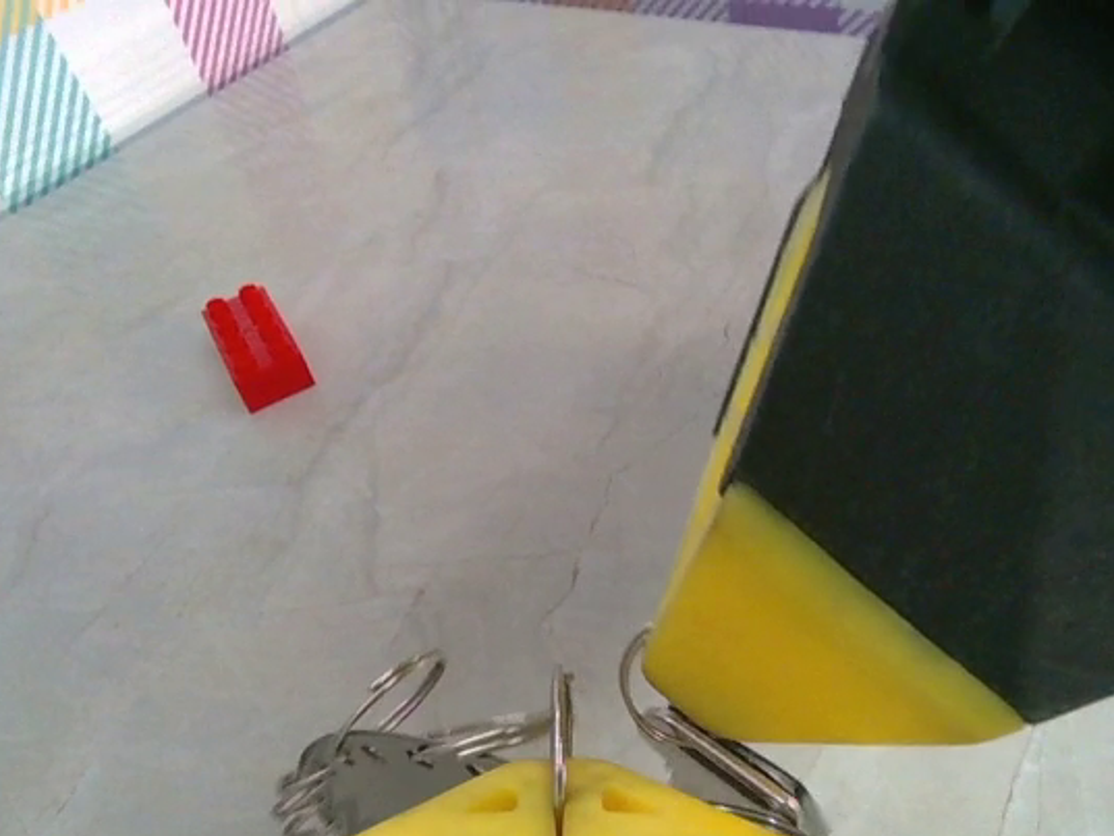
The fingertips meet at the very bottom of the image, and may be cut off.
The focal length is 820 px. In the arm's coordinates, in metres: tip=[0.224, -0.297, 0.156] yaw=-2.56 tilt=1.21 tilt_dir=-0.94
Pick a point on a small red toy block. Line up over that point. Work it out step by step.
Small red toy block: pixel (264, 361)
Spot straight below the gripper: below the image
Gap right in the image ≈ -0.140 m
Gap up in the image ≈ 0.248 m
Image right, in the arm's axes = (cos(yaw), sin(yaw)) = (cos(-2.56), sin(-2.56)) = (-0.836, -0.549)
Image up, in the arm's axes = (-sin(yaw), cos(yaw)) = (0.549, -0.836)
Move = gap right × image right + gap up × image up = -0.140 × (-0.836, -0.549) + 0.248 × (0.549, -0.836) = (0.253, -0.130) m
Goal = tip + move = (0.224, -0.297) + (0.253, -0.130) = (0.477, -0.427) m
Distance to move = √(0.253² + (-0.130)²) = 0.284 m
Already lined up (within 0.02 m)? 0.284 ≥ 0.02, so no
